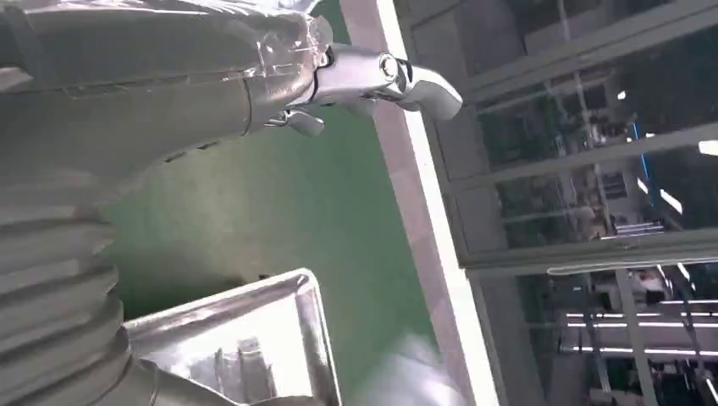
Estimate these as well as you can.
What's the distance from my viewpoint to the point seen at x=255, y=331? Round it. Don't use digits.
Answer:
thirty centimetres
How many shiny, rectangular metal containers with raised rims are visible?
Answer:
There is one such container visible.
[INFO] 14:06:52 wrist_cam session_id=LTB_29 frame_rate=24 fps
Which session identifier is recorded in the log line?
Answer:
The recorded session identifier is LTB_29.
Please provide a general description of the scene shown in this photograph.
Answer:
The photograph shows a robotic arm in a grey covering, with metallic fingers extending above a green floor. A shiny metal tray lies near the lower part of the view, beside a blurred whitish shape. On the right, large framed windows reveal a dim interior with bright strips of light.
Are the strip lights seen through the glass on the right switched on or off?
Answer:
Switched on.
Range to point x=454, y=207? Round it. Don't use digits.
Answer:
two hundred twenty-three centimetres
